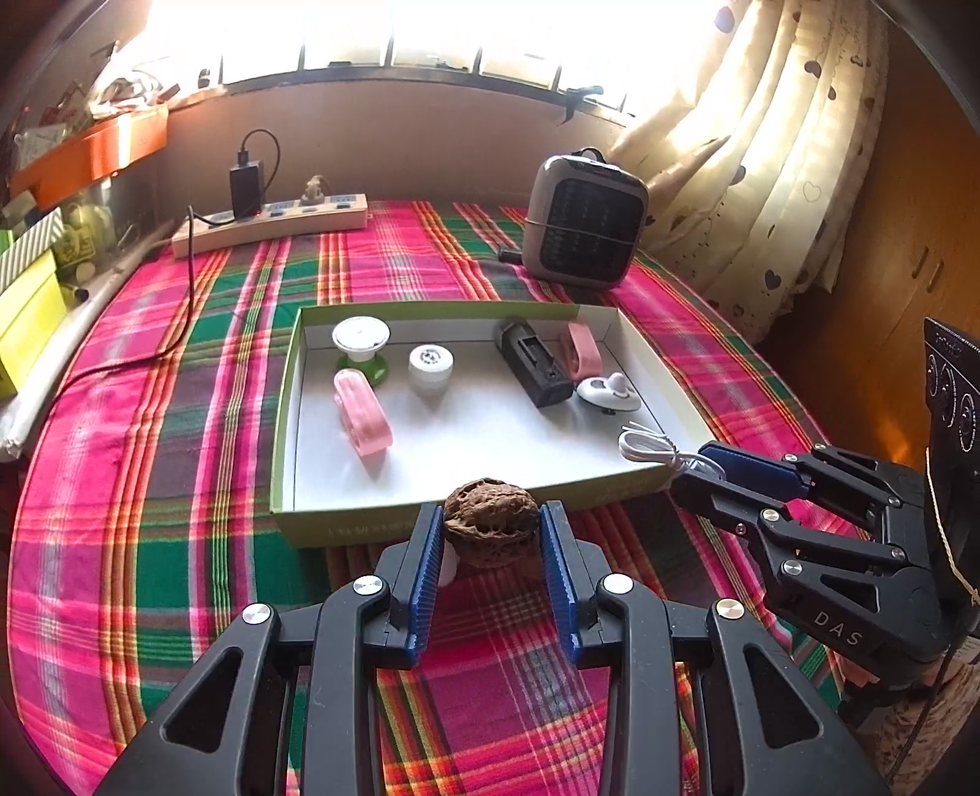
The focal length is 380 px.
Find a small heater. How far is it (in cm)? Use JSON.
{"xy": [584, 224], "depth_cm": 31.9}
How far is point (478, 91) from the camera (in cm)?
42.9
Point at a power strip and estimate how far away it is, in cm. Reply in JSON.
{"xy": [269, 224], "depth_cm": 34.0}
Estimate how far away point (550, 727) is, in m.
0.12
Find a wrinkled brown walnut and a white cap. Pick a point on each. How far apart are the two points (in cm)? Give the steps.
Wrinkled brown walnut: at (490, 521), depth ≈ 10.7 cm
White cap: at (431, 366), depth ≈ 21.9 cm
Gap in the image plane ≈ 6.9 cm
Depth gap = 21.9 - 10.7 = 11.2 cm
Straight-line distance = √(gap in the image plane² + depth gap²) = √(6.9² + 11.2²) = 13.2 cm
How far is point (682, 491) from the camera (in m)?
0.15
